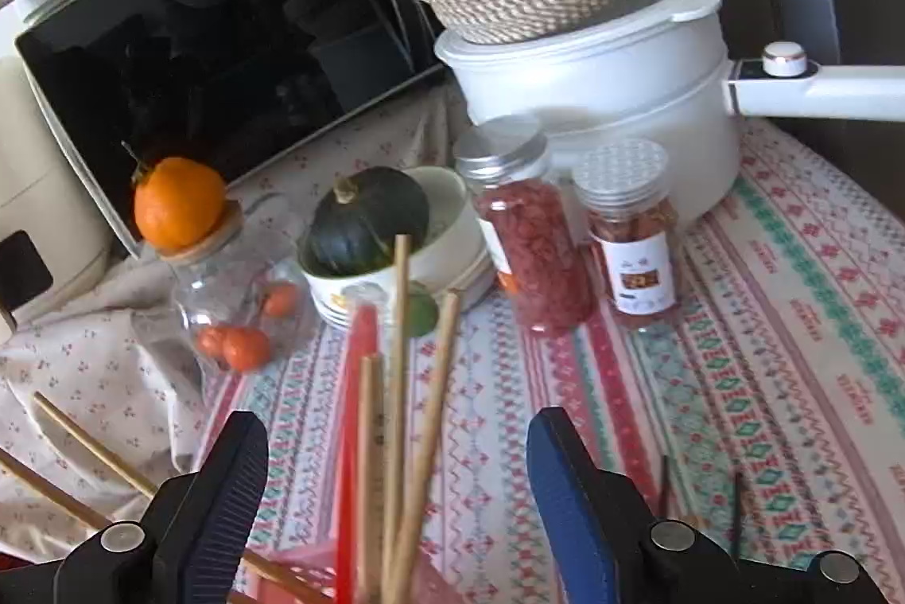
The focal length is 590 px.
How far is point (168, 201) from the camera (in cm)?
44.1
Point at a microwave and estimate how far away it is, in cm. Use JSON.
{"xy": [218, 40], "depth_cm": 51.5}
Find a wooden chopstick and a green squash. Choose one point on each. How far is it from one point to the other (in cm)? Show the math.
Wooden chopstick: pixel (262, 564), depth ≈ 21.5 cm
Green squash: pixel (372, 205), depth ≈ 45.1 cm
Offset across the image ≈ 17.1 cm
Depth offset = 45.1 - 21.5 = 23.6 cm
Distance = √(offset across the image² + depth offset²) = √(17.1² + 23.6²) = 29.1 cm
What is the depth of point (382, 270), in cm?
41.7
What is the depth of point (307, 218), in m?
0.618
